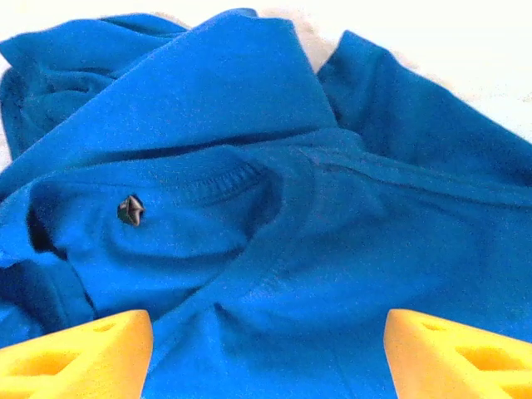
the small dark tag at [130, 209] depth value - 0.176 meters
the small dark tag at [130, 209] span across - 0.015 meters
